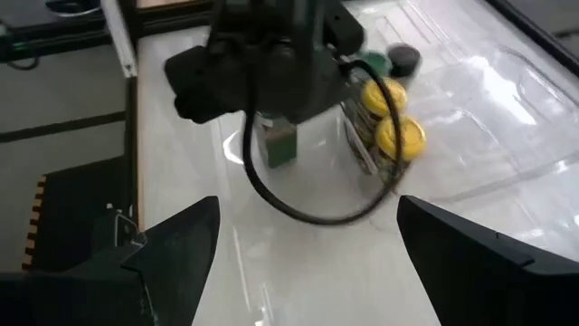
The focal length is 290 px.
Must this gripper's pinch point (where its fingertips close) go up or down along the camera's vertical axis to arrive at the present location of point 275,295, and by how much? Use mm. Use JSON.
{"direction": "down", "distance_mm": 127}

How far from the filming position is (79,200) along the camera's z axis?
130.9cm

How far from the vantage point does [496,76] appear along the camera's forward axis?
0.51 metres

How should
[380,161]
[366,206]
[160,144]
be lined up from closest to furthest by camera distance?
[380,161] → [366,206] → [160,144]

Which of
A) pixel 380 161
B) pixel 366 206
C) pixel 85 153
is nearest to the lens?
pixel 380 161

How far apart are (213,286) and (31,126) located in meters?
1.81

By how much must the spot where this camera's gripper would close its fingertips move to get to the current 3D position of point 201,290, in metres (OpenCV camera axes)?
(-0.036, 0.019, -0.021)

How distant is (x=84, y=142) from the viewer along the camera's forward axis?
4.917ft

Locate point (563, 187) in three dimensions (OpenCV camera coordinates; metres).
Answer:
(0.366, 0.033, 0.390)

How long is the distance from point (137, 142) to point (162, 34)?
0.27 m

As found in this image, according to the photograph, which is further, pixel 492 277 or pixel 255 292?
pixel 255 292

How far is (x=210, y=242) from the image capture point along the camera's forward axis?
0.09 meters

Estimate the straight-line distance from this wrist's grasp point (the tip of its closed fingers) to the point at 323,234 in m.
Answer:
0.26

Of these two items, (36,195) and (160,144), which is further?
(36,195)

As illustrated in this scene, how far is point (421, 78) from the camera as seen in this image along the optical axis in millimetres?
505

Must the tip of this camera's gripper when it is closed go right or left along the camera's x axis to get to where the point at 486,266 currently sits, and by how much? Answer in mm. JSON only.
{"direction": "right", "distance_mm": 36}

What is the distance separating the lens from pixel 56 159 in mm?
1445

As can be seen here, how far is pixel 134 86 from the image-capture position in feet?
1.66

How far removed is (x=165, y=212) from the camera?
0.38 metres

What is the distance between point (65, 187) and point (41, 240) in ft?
0.81

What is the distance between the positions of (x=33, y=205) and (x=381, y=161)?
159.4cm

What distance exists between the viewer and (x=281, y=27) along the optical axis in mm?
141

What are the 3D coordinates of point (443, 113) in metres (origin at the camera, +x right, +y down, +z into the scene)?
(0.245, -0.078, 0.462)

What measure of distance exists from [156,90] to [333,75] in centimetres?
37.3

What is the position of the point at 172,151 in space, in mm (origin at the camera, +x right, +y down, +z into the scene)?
(-167, -17, 430)

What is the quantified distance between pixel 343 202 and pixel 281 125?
132 mm

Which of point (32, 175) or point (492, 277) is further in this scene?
point (32, 175)
